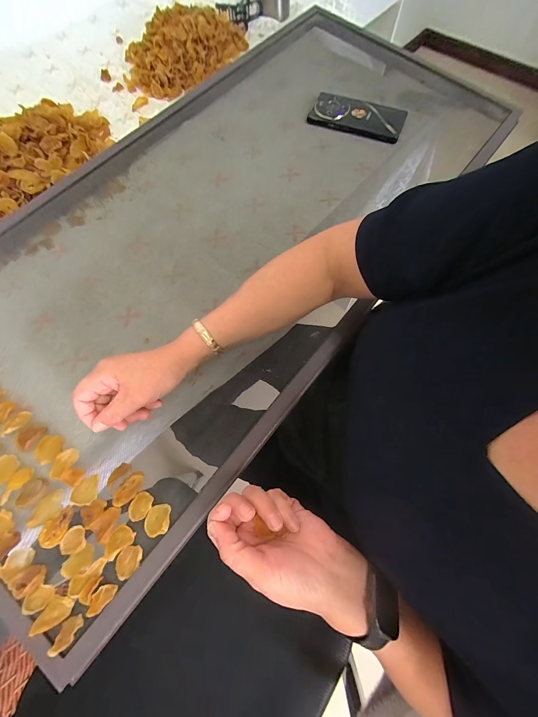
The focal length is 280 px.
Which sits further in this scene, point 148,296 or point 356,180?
point 356,180

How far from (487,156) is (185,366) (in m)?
0.635

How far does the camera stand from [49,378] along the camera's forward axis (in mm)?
357

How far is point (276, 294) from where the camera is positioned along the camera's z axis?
0.311m

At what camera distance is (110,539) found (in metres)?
0.290

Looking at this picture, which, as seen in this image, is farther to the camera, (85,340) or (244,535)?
(85,340)

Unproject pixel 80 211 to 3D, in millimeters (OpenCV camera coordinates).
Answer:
(-306, -238, 447)

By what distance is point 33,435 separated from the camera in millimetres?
316

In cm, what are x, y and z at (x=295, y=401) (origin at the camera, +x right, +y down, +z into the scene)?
(3.4, 5.5, 35.2)

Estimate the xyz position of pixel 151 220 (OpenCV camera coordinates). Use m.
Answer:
(-0.187, -0.219, 0.437)

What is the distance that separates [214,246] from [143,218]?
131 millimetres

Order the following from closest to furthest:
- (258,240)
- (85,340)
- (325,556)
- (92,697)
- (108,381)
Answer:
1. (325,556)
2. (108,381)
3. (85,340)
4. (258,240)
5. (92,697)

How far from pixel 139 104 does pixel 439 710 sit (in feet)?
2.985

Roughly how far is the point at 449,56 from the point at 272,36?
167.2cm

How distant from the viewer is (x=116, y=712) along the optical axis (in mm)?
509

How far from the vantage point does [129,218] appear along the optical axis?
43.8 centimetres

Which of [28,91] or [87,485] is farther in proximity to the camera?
[28,91]

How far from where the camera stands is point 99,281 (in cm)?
40.3

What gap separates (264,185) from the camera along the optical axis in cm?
45.6

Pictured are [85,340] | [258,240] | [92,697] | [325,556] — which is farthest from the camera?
[92,697]

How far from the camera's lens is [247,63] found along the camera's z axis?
0.547 metres

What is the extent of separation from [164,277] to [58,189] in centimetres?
22.9

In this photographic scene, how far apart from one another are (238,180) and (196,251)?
0.508ft
